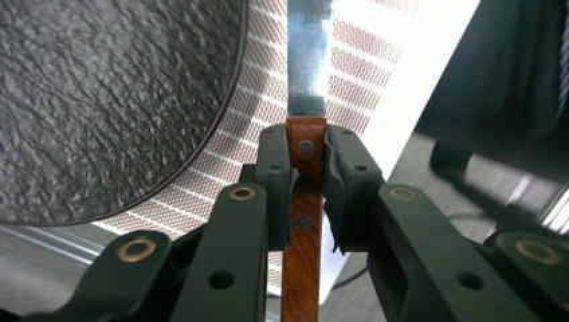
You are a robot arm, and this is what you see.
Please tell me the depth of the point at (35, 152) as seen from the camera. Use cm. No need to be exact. In camera coordinates, the point at (35, 152) has a depth of 14cm.
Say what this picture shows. A close-up view of a gripper's two jaws clamped on the wooden-looking handle of a metal-bladed tool.
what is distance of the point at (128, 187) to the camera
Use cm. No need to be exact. Relative to the camera, the point at (128, 187) sits at a depth of 14cm.
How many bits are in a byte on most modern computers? Eight
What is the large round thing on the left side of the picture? A dark, textured disc-like surface
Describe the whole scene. A dark green gripper with brass-coloured fittings holds a knife-like tool by its brown, riveted handle, with the metal blade pointing away. Below it are a round, dark, textured surface and a pale sheet with reddish-brown dashes. The right side of the view is dark and blurry.
